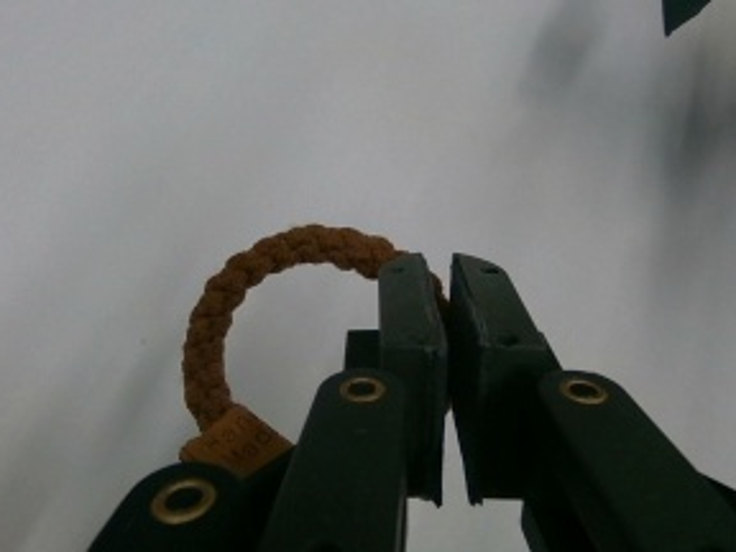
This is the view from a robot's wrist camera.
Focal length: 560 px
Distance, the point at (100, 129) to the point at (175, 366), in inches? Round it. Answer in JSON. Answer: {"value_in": 4}
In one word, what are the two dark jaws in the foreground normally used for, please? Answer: Gripping
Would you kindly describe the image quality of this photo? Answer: Slightly blurry and dim
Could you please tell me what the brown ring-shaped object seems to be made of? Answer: Braided rope or cord
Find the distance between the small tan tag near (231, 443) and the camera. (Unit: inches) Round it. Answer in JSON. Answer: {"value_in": 3}
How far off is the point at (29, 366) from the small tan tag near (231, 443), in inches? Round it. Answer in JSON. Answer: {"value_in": 5}
